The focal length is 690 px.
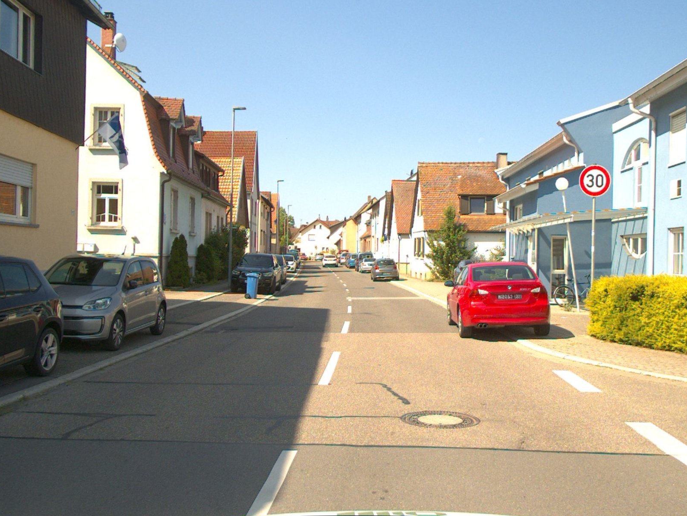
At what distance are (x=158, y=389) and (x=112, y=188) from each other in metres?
25.6

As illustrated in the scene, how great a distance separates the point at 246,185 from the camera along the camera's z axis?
54097 mm

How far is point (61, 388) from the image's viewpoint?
829 centimetres

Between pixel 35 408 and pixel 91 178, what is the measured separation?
22154 millimetres

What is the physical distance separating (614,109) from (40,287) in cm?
1991

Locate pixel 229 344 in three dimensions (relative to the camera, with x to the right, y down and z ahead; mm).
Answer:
(-2085, 1505, 12765)

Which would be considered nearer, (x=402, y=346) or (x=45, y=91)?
(x=402, y=346)

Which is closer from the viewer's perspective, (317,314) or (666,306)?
(666,306)

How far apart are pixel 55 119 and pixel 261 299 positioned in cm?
1223

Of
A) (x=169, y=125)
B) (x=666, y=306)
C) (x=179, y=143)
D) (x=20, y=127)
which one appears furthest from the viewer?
(x=179, y=143)

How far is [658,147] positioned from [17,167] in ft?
51.6

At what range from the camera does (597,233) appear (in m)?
23.1

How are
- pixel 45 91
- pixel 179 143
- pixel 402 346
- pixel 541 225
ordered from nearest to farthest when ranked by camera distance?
pixel 402 346, pixel 45 91, pixel 541 225, pixel 179 143

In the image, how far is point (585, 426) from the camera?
21.6 feet

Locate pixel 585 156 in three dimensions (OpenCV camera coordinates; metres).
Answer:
(8.12, -3.22, 23.09)

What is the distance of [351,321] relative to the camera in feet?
59.4

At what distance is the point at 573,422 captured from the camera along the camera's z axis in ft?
21.9

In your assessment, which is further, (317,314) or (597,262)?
(597,262)

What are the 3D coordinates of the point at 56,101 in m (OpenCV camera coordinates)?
(-6.86, -3.56, 16.64)

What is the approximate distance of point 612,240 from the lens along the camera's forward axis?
23.0m

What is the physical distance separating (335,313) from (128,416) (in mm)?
14212

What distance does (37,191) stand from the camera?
630 inches

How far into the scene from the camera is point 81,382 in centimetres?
869
